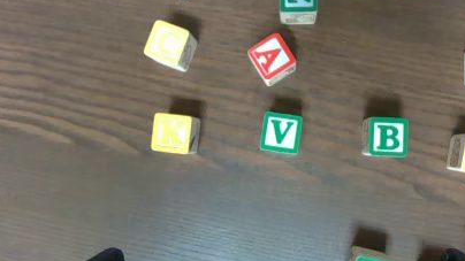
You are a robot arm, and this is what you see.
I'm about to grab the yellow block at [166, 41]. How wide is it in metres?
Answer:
0.030 m
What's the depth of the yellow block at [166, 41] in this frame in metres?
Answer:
0.298 m
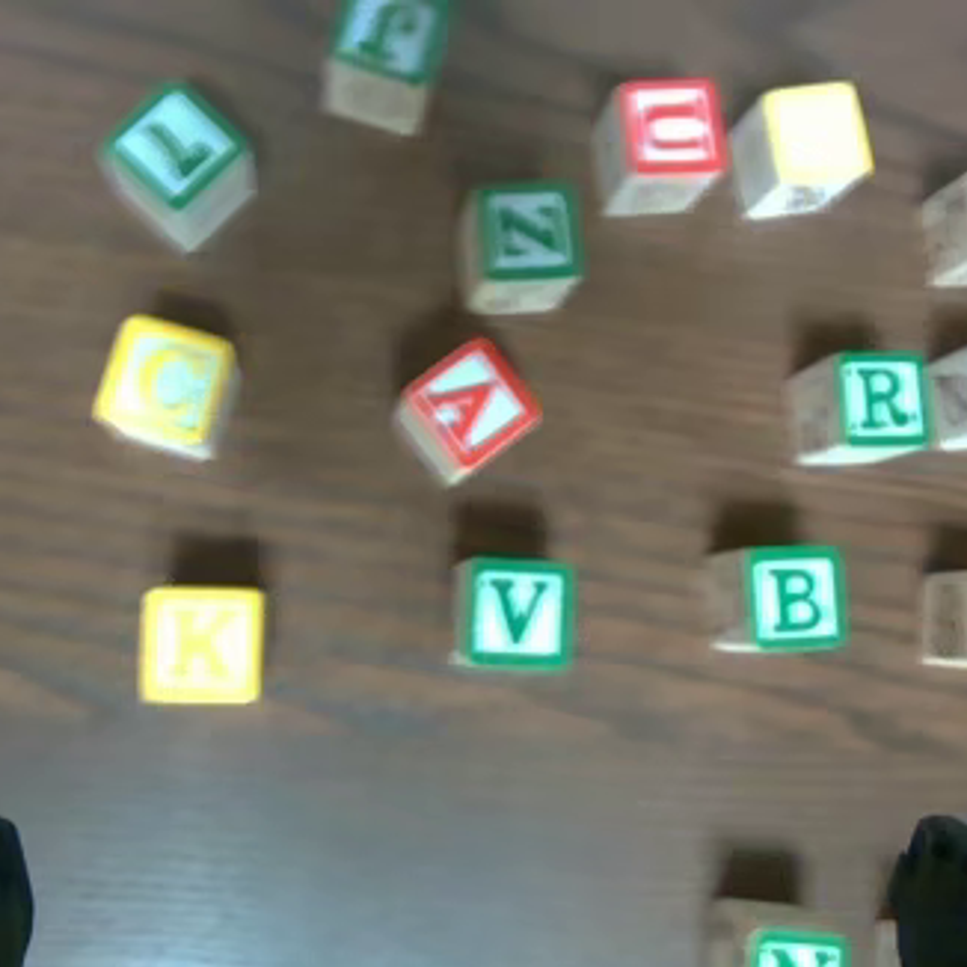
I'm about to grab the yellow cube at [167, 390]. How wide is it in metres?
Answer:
0.033 m
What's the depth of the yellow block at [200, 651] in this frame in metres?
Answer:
0.257 m
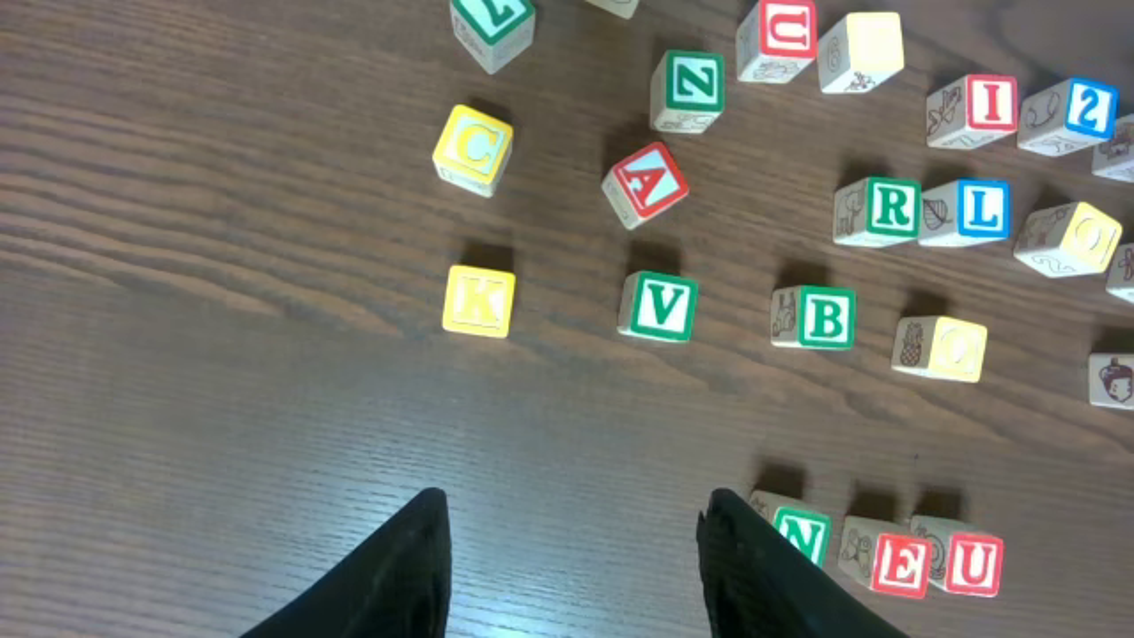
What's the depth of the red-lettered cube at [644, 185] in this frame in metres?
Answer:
0.275 m
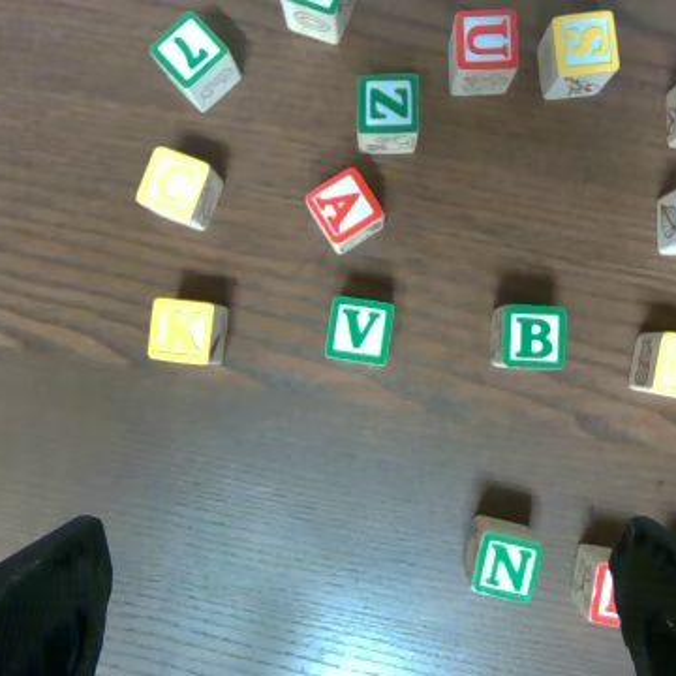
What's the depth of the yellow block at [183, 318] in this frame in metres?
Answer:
0.296 m
